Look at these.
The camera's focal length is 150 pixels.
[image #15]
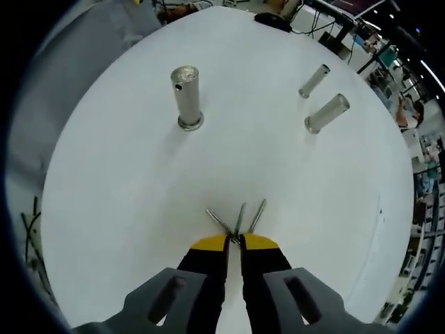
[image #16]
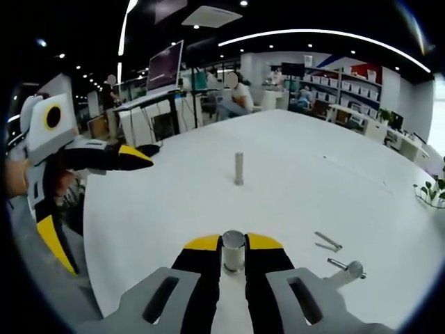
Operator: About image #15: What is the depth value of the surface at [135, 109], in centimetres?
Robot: 13.7 centimeters.
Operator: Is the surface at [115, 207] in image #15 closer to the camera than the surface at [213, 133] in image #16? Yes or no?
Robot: Yes.
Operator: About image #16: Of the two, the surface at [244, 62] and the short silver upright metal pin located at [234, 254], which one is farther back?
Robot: The surface at [244, 62].
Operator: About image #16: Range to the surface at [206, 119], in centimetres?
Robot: 273.1 centimeters.
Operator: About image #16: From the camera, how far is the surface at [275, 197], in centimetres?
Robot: 25.0 centimeters.
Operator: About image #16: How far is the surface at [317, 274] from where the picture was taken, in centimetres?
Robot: 12.4 centimeters.
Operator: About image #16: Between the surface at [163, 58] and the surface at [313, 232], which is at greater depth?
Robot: The surface at [163, 58].
